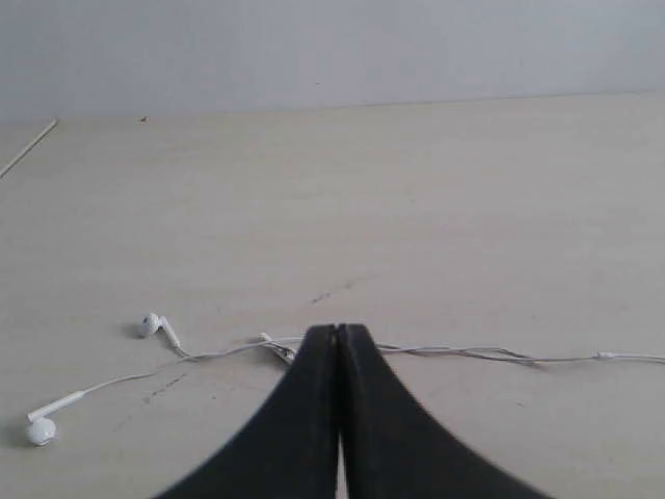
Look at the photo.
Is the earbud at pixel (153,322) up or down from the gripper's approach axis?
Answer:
down
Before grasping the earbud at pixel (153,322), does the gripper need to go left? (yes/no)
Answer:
Yes.
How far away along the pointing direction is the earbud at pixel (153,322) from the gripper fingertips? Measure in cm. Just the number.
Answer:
21.4
